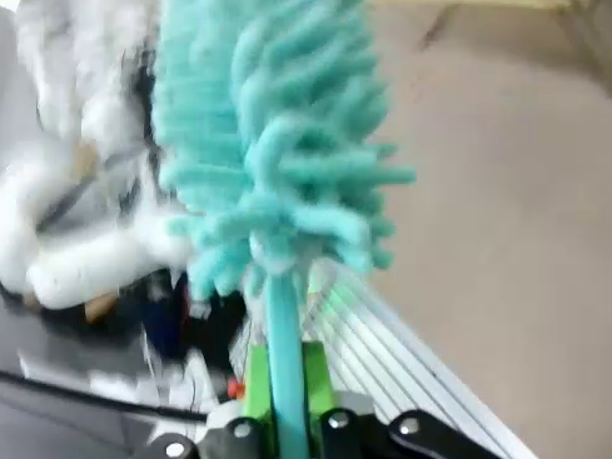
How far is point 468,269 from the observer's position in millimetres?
562

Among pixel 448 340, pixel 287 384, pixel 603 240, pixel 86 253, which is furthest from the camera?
pixel 86 253

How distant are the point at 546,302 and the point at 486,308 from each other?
3.46 inches

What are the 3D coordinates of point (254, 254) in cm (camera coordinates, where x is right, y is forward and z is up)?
(-1.3, 11.9, -0.7)

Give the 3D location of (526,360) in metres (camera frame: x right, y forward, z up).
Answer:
(0.231, 0.425, -0.134)

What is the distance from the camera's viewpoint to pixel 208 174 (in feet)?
0.394

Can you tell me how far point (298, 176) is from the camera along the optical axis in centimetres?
11.5

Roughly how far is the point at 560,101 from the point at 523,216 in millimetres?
158

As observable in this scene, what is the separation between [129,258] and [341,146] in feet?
2.633

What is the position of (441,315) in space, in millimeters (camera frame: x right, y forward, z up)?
(179, 576, -112)

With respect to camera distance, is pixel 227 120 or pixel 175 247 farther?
pixel 175 247

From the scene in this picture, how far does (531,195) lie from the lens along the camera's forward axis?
1.659 feet

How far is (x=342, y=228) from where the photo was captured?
11.3 cm

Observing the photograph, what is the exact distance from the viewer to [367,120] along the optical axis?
0.419 feet

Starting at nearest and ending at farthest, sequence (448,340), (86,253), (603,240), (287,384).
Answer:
(287,384), (603,240), (448,340), (86,253)

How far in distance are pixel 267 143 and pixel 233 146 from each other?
1.6 cm

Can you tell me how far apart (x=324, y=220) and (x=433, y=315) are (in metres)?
0.515

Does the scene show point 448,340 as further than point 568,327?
Yes

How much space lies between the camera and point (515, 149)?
1.821 ft

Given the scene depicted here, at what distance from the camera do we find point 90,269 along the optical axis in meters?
0.810

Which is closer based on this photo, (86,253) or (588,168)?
(588,168)

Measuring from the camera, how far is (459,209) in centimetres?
61.9

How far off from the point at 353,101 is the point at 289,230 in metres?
0.040
